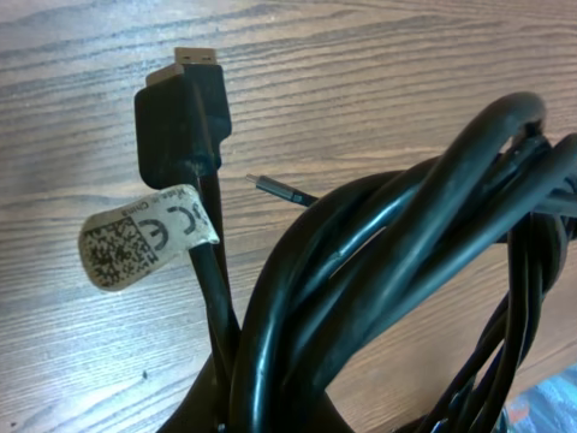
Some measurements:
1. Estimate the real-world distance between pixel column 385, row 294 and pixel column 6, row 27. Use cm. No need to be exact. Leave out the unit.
26
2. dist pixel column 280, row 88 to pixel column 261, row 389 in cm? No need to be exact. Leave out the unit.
28
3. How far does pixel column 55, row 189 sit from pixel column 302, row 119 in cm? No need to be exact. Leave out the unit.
19
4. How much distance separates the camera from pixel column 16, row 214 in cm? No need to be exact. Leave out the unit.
24
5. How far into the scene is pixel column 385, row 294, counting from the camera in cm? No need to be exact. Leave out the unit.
7
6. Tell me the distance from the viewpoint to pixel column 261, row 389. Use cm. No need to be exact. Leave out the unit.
7
